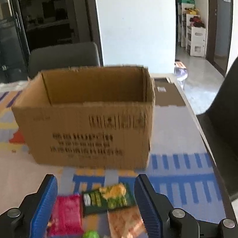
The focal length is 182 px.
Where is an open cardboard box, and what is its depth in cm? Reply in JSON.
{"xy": [90, 127], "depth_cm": 27.1}
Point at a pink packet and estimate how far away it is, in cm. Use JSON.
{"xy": [67, 215], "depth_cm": 26.0}
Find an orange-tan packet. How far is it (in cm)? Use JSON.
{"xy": [124, 224], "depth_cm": 22.5}
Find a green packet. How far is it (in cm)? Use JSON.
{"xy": [108, 197], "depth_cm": 28.3}
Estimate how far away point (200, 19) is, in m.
2.610
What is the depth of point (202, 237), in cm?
6.1
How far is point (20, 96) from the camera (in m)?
0.303
